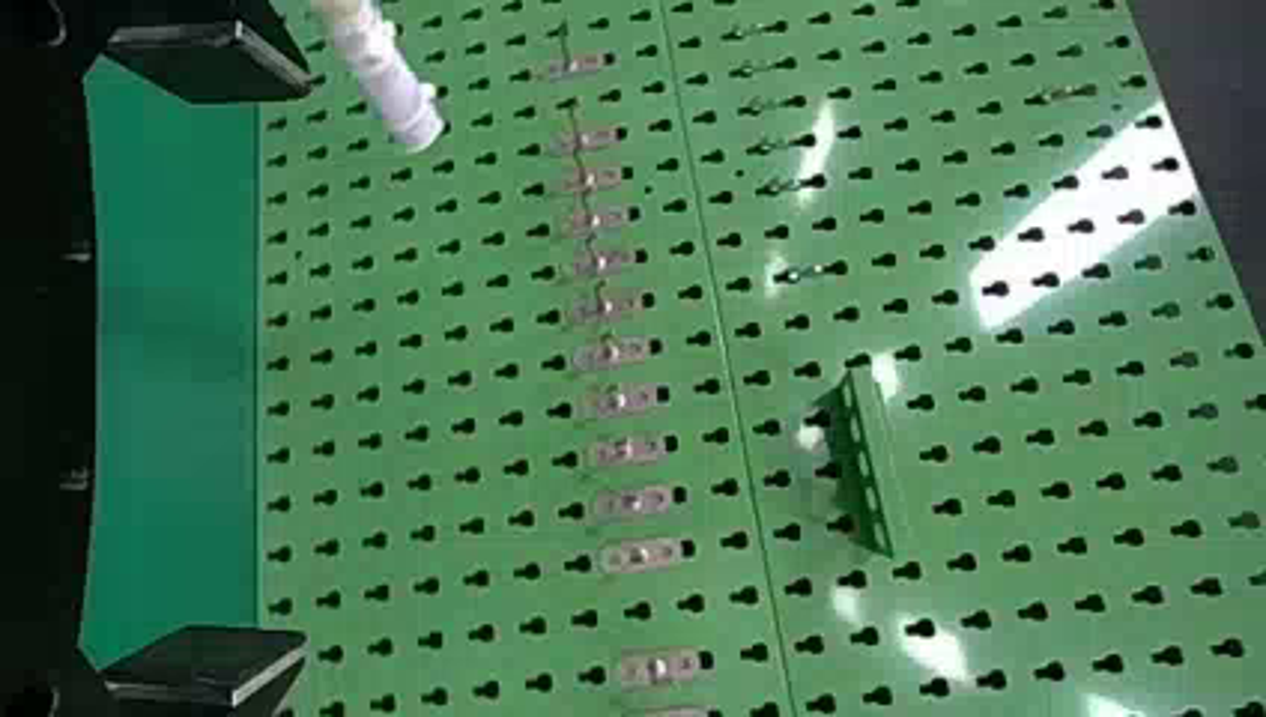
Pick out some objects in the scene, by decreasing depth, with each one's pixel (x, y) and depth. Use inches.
1. green pegboard: [715, 357]; 25.7 in
2. green metal bracket: [861, 437]; 21.9 in
3. white plastic tube: [362, 37]; 15.0 in

